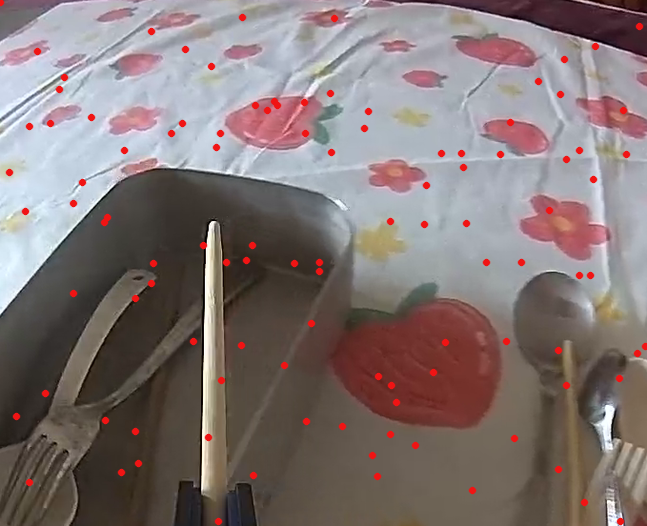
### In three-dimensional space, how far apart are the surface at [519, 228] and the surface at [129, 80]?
I'd say 361 mm.

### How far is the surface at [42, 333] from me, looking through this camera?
238 mm from the camera.

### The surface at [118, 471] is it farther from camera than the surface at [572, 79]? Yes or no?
No.

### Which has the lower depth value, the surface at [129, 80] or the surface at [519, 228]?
Closer: the surface at [519, 228]

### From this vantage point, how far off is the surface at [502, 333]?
It's 274 mm away.

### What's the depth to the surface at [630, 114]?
It's roughly 445 mm from the lens.

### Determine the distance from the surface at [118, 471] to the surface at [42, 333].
Around 72 mm, point to point.

